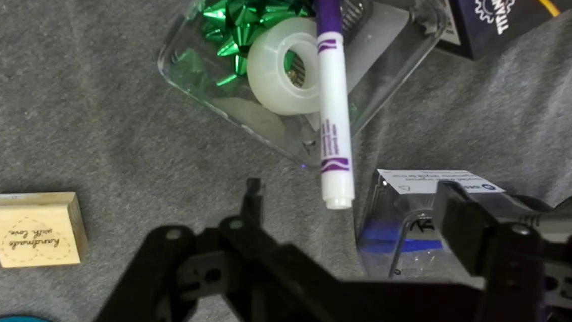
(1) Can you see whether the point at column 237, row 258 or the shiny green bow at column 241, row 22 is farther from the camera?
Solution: shiny green bow at column 241, row 22
